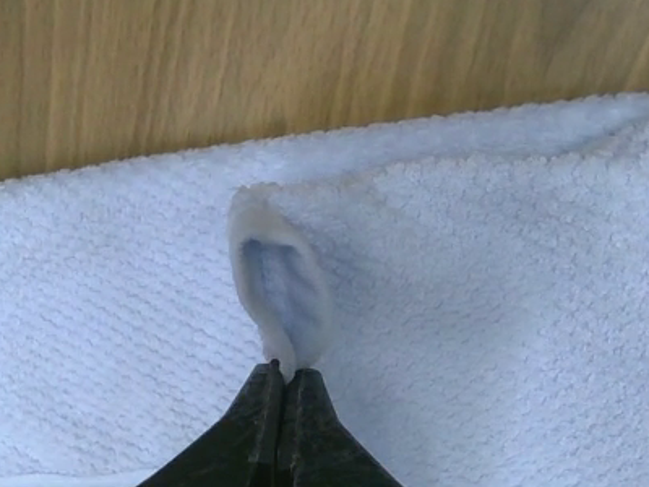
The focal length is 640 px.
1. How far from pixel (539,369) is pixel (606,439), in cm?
2.9 centimeters
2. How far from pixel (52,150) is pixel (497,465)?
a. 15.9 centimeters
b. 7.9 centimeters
a
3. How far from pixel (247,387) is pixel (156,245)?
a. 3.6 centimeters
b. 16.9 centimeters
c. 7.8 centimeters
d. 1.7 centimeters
c
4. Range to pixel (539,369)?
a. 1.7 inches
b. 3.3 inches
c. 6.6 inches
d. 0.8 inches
c
